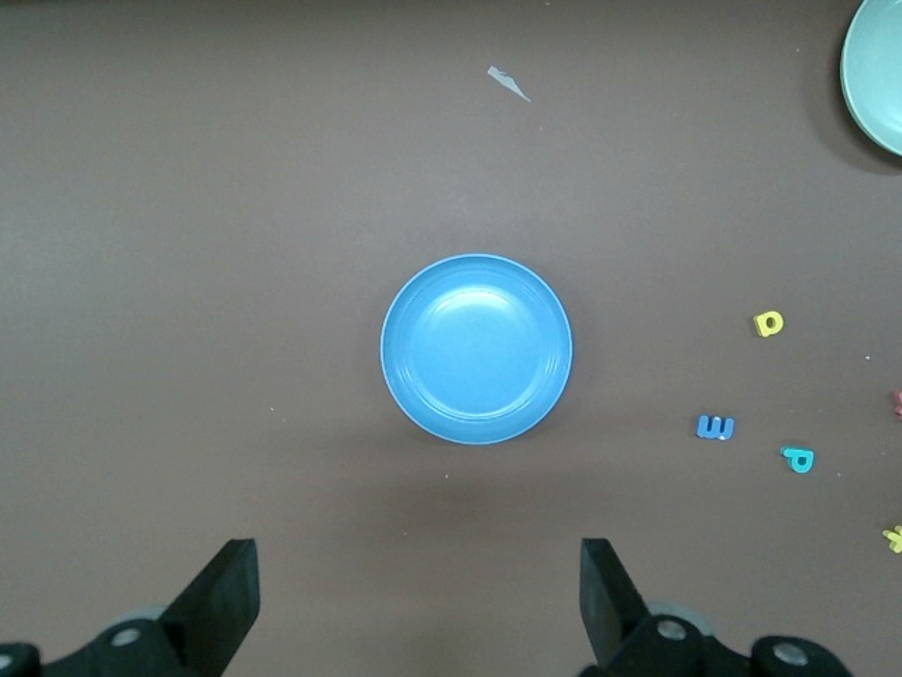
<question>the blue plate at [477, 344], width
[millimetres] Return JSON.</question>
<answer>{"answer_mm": 197}</answer>
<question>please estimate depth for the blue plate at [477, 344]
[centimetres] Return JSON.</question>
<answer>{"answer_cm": 58.2}</answer>
